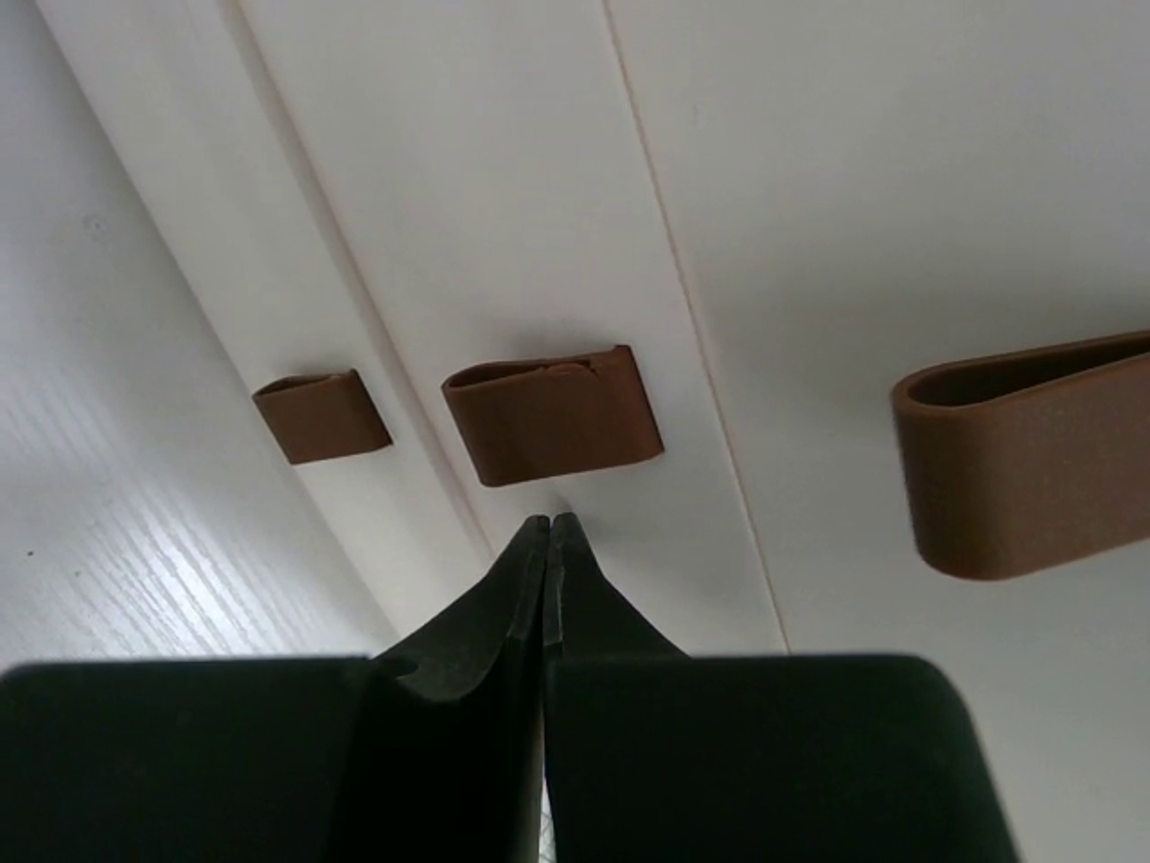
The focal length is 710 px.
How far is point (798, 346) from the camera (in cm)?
9.5
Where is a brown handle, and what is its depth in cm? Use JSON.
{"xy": [1025, 444], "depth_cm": 6.8}
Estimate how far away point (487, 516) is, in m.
0.169
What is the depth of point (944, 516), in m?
0.074
